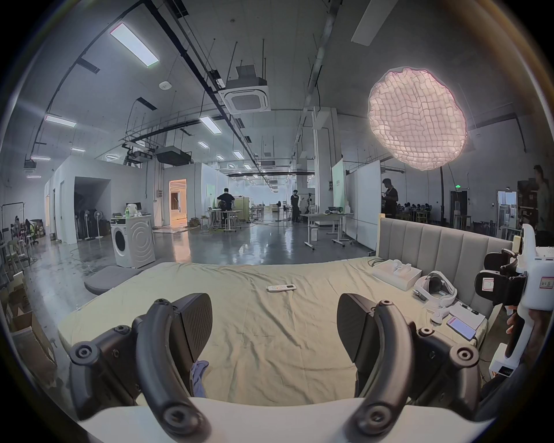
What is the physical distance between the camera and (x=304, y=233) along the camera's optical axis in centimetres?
516.4

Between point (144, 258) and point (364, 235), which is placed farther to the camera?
point (364, 235)

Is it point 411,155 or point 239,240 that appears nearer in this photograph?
point 411,155

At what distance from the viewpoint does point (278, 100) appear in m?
5.185

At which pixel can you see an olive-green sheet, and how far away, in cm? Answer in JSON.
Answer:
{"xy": [270, 345], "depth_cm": 45.6}

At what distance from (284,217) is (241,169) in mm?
3106

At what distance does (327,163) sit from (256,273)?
606.9 centimetres

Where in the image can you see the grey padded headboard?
[443,249]

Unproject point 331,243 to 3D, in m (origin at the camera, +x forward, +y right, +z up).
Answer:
(3.808, 1.308, -0.520)

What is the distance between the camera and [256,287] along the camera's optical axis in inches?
35.31

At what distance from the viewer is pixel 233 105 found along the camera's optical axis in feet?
10.020

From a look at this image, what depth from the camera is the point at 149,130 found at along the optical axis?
15.686 ft

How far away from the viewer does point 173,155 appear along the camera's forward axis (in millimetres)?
5683

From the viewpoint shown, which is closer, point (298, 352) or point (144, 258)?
point (298, 352)

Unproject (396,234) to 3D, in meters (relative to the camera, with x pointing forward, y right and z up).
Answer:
(1.027, 0.905, -0.089)

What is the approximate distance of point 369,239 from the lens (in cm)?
311.2

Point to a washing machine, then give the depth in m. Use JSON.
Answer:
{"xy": [134, 243], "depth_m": 1.909}

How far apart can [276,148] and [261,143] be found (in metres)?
0.794

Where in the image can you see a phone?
(460, 327)

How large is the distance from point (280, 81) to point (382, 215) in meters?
5.427

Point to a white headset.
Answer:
(434, 287)

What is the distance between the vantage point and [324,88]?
425.8 centimetres
